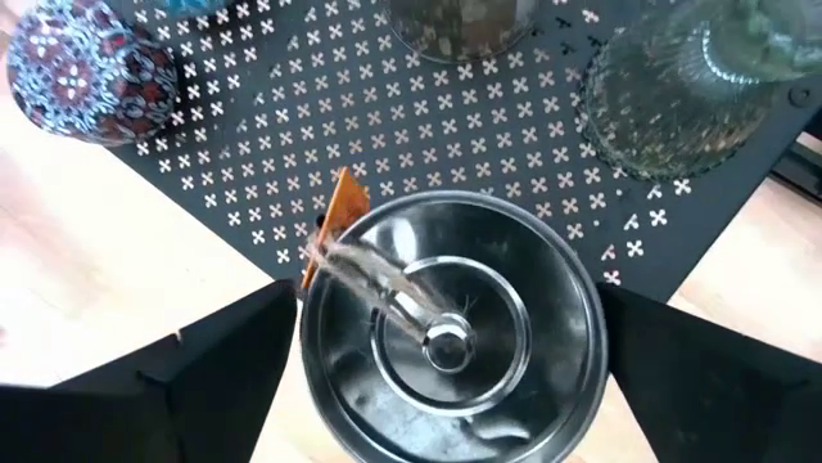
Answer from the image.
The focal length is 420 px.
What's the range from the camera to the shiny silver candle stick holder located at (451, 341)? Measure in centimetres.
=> 9.4 cm.
